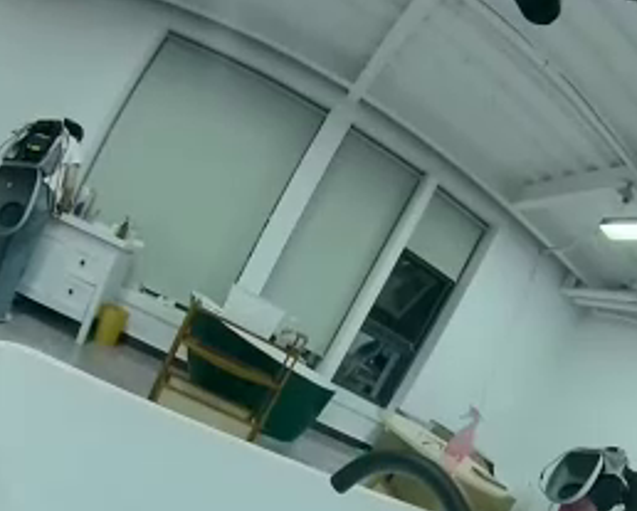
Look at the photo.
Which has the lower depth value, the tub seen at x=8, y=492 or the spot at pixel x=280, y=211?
tub seen at x=8, y=492

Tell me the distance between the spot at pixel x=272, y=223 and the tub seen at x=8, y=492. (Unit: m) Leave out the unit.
2.67

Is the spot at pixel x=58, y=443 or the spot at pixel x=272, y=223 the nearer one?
spot at pixel x=58, y=443

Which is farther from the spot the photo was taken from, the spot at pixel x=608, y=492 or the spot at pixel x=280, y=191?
spot at pixel x=280, y=191

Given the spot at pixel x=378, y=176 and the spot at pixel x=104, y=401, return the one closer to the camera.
spot at pixel x=104, y=401

